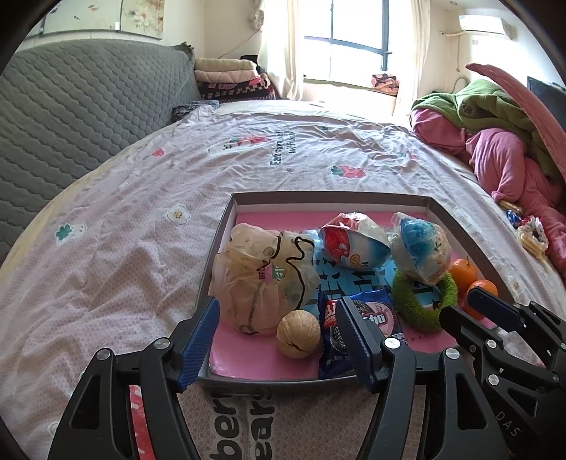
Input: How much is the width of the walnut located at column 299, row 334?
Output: Approximately 3 cm.
